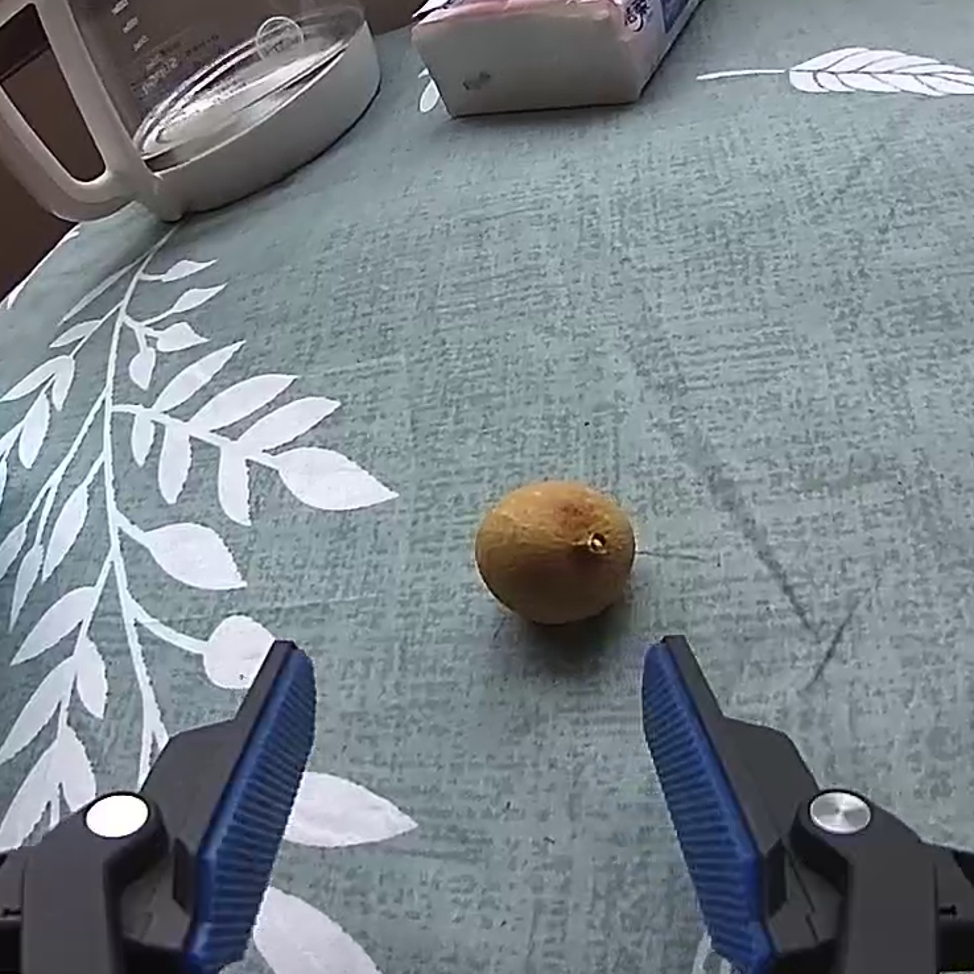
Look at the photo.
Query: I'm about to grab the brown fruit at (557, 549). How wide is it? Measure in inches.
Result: I'd say 1 inch.
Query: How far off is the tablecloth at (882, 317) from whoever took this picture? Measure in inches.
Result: I'd estimate 7 inches.
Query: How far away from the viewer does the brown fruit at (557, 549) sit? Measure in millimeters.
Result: Approximately 141 millimeters.
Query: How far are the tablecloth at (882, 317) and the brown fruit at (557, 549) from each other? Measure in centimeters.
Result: Straight line: 10 centimeters.
